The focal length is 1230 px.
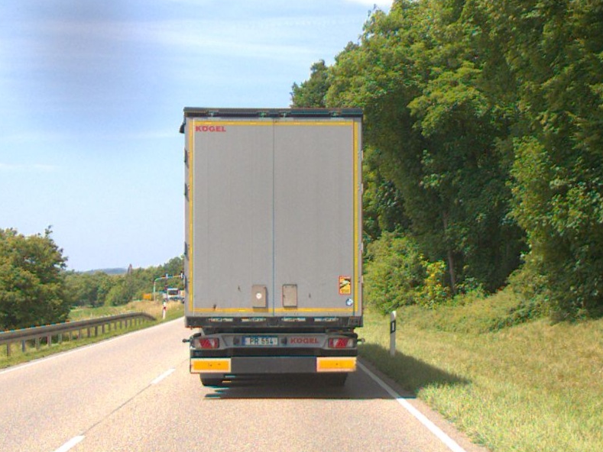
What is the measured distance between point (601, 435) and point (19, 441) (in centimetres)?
622

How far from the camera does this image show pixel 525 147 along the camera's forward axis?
3575 centimetres

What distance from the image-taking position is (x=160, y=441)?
1255 cm

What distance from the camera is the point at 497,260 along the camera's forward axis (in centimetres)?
6374

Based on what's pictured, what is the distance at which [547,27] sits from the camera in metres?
32.5

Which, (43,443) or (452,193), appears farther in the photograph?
(452,193)

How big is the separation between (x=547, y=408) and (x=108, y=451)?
21.7 feet

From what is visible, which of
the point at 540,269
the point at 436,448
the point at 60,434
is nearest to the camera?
the point at 436,448

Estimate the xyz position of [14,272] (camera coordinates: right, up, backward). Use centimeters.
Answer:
(-1010, -157, -4358)

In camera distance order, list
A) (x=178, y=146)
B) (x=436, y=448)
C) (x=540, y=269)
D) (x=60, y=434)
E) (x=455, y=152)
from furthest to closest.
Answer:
1. (x=455, y=152)
2. (x=540, y=269)
3. (x=178, y=146)
4. (x=60, y=434)
5. (x=436, y=448)

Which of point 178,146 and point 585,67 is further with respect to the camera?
point 585,67

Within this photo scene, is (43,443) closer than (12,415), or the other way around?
(43,443)

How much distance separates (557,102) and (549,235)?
7565 mm

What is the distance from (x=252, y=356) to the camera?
17.8 meters

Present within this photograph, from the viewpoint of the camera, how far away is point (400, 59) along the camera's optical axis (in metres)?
51.5

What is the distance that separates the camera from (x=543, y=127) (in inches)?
1412

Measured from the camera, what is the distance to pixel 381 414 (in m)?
15.4

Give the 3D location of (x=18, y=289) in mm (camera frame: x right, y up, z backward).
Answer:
(-9963, -2147, -43480)

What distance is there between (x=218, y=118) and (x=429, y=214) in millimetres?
37926

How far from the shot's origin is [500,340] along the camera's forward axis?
119 ft

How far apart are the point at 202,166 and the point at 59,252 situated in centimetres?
3088

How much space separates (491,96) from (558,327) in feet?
30.1

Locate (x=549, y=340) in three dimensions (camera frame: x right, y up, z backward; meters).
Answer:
(6.60, -2.89, -32.64)
